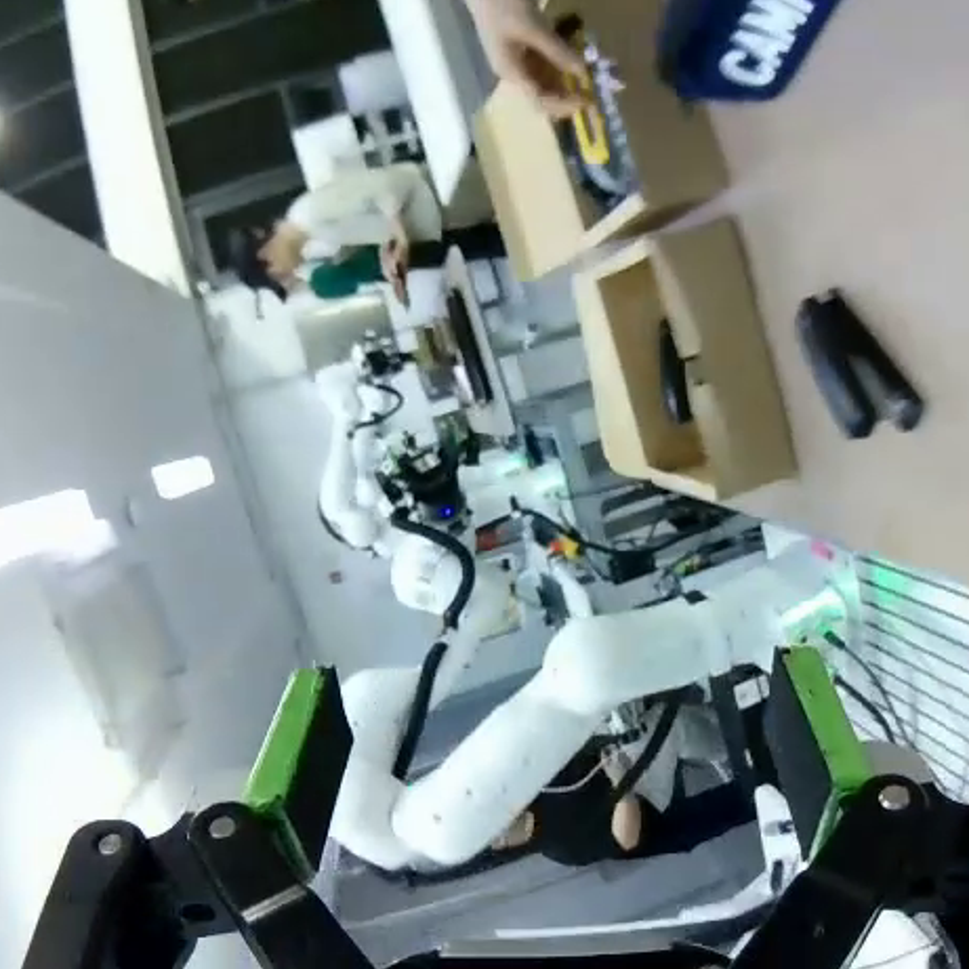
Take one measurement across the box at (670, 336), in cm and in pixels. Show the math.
Physical size ~ 24.3 cm
Endpoints: (646, 238), (711, 501)
Size in pixels = sqrt((711 - 646)**2 + (501 - 238)**2) = 271 px
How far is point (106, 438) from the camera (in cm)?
326.8
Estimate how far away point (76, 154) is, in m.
4.945
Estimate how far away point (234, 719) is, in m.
3.724
